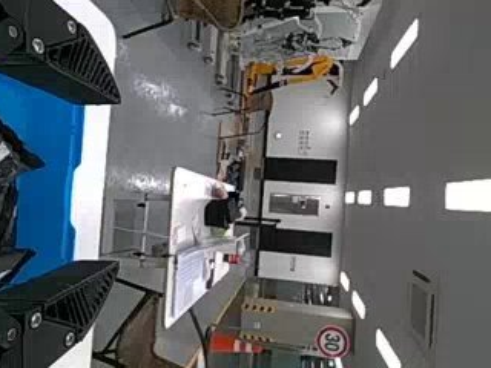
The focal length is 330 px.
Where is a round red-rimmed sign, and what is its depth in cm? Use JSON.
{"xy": [333, 339], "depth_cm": 478.2}
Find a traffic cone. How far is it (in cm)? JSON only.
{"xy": [224, 344], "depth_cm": 468.4}
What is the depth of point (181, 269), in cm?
131.7
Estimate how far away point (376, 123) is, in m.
6.485
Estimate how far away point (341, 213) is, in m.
8.834
